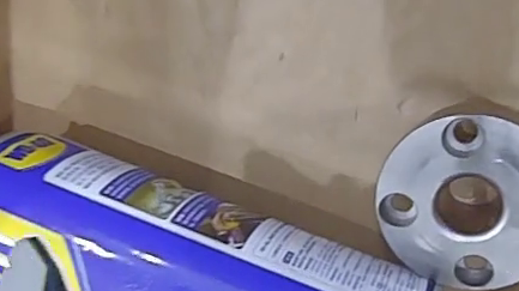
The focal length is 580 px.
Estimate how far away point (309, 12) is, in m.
0.18
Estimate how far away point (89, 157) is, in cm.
19.5
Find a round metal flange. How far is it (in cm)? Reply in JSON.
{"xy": [471, 201], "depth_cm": 18.6}
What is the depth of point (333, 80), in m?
0.19
